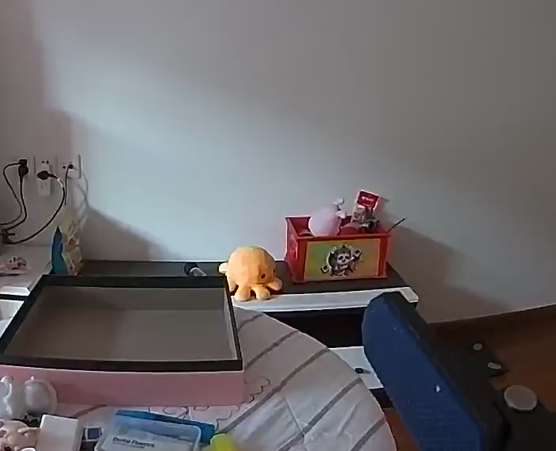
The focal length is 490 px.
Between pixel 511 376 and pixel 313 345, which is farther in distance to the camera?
pixel 511 376

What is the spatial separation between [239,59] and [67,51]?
59.4 centimetres

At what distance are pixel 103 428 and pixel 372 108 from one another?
4.846ft

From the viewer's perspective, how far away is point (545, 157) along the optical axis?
1.87m

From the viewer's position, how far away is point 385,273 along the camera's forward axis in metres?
1.63

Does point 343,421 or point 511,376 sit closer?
point 343,421

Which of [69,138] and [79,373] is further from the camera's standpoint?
[69,138]

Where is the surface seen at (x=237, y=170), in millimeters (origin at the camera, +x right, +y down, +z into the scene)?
(-139, -190, 1673)

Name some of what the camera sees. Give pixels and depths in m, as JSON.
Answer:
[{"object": "open pink box", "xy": [133, 349], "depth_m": 0.600}, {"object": "blue floss box", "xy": [153, 440], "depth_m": 0.408}]

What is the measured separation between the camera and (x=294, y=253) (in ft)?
5.28

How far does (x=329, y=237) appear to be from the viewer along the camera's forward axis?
62.27 inches

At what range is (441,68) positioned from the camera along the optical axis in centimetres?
169.5

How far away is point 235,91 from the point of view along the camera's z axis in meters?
1.60

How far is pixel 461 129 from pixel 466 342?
0.86 m

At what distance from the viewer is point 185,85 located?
156.9cm

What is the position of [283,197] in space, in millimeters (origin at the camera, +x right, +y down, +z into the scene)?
(20, -96, 1725)

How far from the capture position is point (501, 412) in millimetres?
86

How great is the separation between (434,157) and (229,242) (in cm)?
82.7
